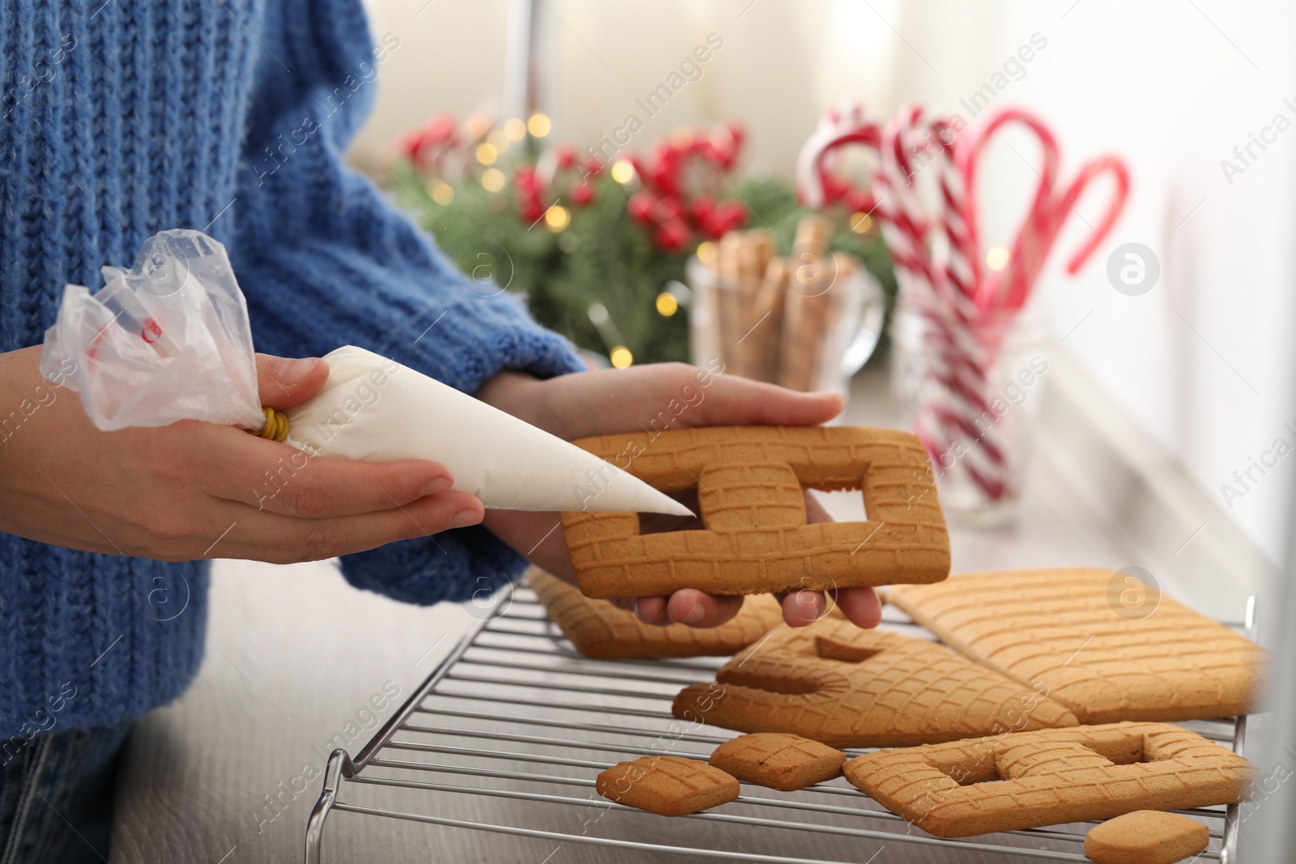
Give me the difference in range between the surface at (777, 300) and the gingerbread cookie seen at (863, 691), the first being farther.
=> 39.3 cm.
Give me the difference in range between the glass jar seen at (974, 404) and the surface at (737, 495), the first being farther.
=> 32.5 cm.
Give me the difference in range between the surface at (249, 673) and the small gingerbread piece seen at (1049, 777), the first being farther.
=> 20.9 cm.
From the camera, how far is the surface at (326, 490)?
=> 53.9 cm.
